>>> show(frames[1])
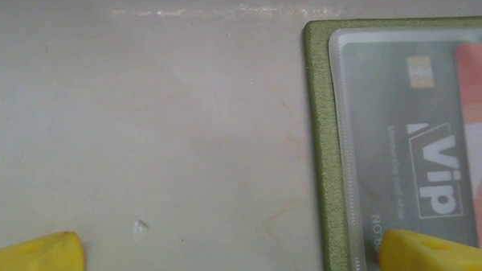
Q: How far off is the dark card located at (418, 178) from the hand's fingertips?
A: I estimate 6.7 centimeters.
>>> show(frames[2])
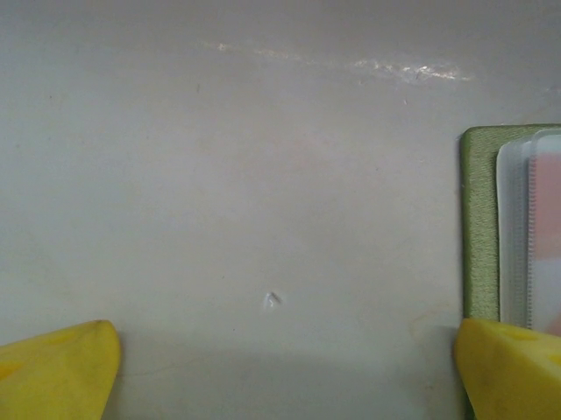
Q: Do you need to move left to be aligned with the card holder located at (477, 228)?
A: No
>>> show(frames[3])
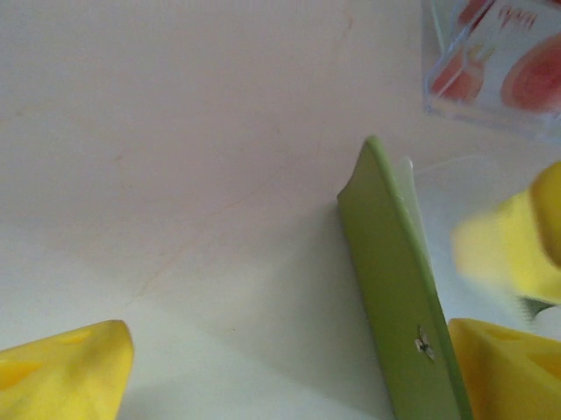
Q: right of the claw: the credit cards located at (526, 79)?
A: Yes
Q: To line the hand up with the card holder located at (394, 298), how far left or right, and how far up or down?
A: Approximately 3.4 centimeters right and 0.0 centimeters up.
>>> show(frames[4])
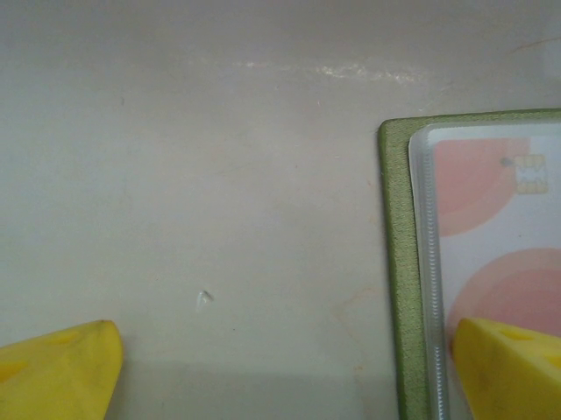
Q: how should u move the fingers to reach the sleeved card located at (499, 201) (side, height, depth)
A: 6.4 centimeters right, 3.0 centimeters up and 2.4 centimeters forward in the gripper frame.
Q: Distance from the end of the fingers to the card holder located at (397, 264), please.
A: Something like 4.0 centimeters.
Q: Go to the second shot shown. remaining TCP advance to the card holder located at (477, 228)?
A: The card holder located at (477, 228): 1.7 centimeters.
